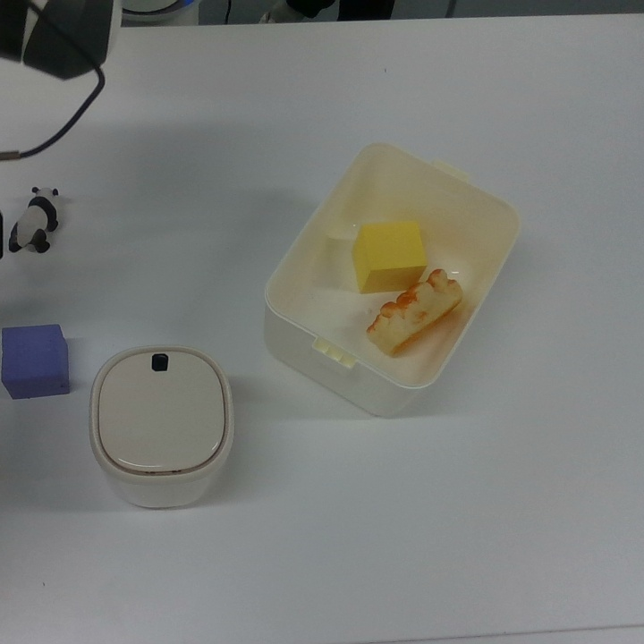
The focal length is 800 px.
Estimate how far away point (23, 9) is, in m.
0.57
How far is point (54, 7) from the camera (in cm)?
57.4
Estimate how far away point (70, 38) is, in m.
0.58
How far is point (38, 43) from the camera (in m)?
0.59
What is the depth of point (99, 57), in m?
0.62
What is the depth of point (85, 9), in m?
0.58
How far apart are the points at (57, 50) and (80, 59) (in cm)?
1.9
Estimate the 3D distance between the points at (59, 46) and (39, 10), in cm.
2.9
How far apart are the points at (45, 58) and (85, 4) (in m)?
0.05
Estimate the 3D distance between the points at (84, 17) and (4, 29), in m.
0.06
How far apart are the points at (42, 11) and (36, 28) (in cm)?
1.4
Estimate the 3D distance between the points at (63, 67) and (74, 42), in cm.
2.7
